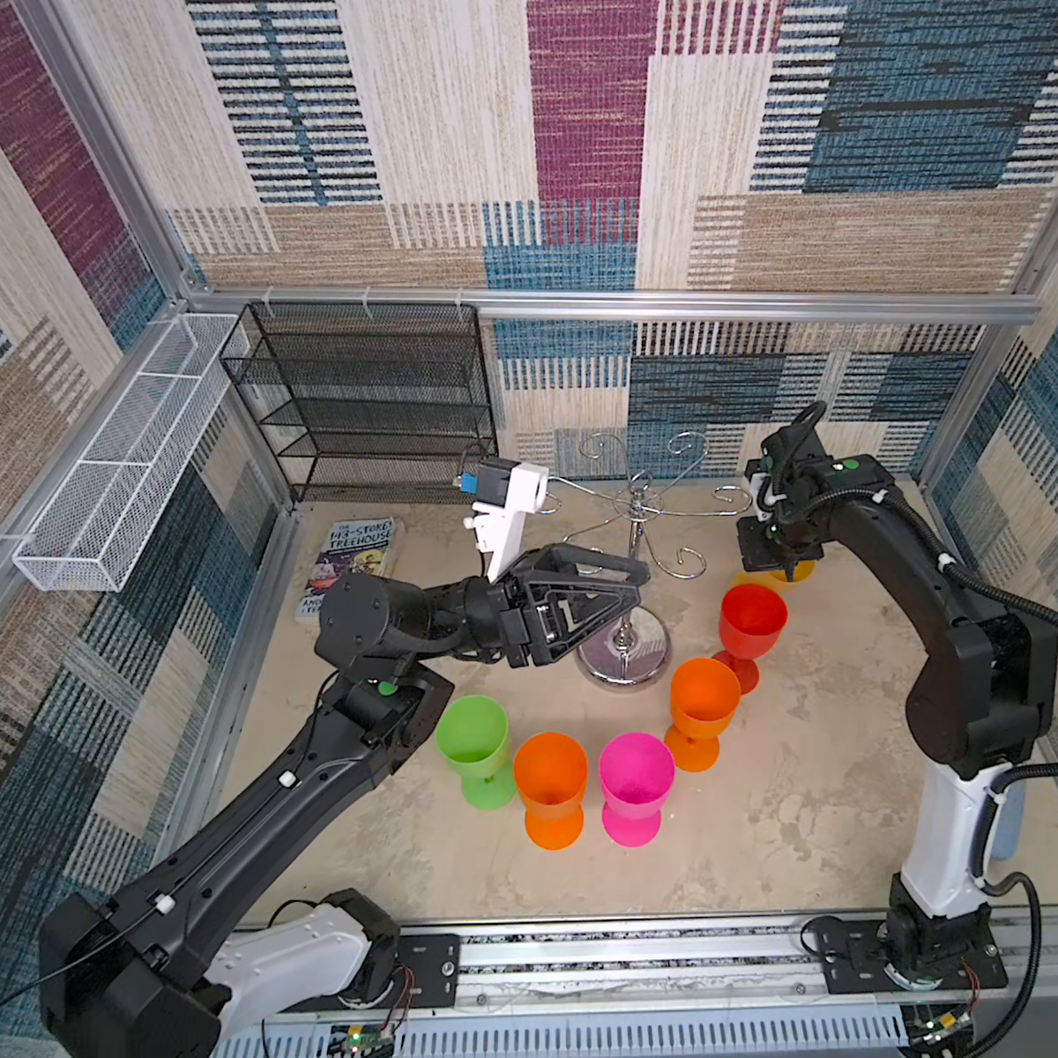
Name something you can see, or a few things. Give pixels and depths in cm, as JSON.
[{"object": "pink plastic wine glass", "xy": [635, 778], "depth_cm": 79.7}, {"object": "white wire mesh basket", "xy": [81, 539], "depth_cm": 71.1}, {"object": "black mesh shelf rack", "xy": [392, 401], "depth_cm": 112.4}]
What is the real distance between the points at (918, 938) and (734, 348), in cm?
82.6
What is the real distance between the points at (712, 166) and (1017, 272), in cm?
48.4
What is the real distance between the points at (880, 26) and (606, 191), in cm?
34.3
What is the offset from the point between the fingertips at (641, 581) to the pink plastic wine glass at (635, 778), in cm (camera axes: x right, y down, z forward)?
1.9, 24.9, 30.0
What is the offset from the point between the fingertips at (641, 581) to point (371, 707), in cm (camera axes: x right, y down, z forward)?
-20.5, 9.7, 1.6
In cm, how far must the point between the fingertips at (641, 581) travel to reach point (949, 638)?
24.6
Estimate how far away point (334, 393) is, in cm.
111.7
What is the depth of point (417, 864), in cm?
82.7
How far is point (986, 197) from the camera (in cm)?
88.8
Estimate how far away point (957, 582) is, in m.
0.56
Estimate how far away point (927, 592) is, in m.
0.57
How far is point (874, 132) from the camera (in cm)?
82.0
